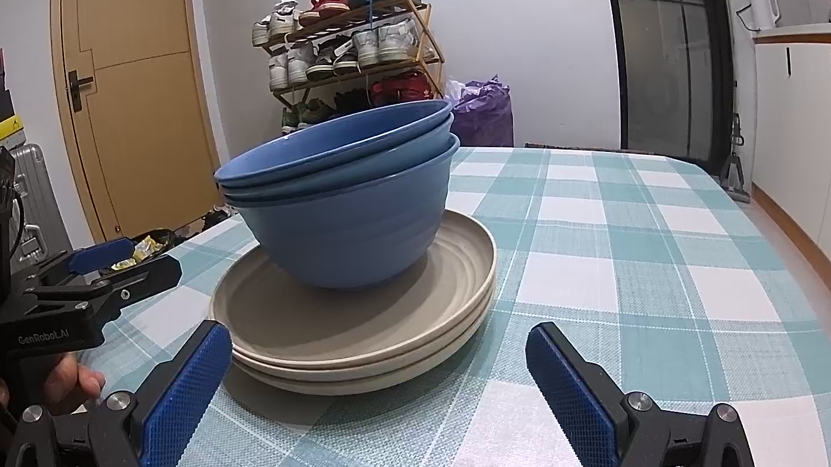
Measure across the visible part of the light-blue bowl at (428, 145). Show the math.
Physical span ≈ 11.3 cm
Edge pixels: (252, 201), (448, 135)
Span in pixels = √((448 − 252)² + (201 − 135)²) = 207 px
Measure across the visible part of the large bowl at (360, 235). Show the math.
Physical span ≈ 11.4 cm
Edge pixels: (270, 257), (445, 198)
Span in pixels = √((445 − 270)² + (257 − 198)²) = 185 px
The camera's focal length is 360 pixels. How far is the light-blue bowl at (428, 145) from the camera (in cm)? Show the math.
Distance from the camera = focal length × physical span / span in pixels = 360 × 11.3 / 207 = 19.7 cm
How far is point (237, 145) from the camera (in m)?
2.087
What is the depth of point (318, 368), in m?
0.152
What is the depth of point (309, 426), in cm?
16.4
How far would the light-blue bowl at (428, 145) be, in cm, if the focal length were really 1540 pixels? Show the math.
Distance from the camera = focal length × physical span / span in pixels = 1540 × 11.3 / 207 = 84.1 cm
